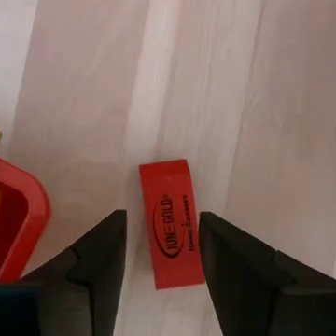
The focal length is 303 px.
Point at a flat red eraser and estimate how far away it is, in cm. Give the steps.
Pixel: (172, 222)
Edges: (163, 162), (180, 285)
Size in the image = √((180 - 163)² + (285 - 162)²) = 124 px
Real size ≈ 4.9 cm
Depth = focal length × real size / size in the image = 303 × 4.9 / 124 = 12.0 cm
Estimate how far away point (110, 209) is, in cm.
12.7
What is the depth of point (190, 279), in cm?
11.9
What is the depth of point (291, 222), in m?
0.125
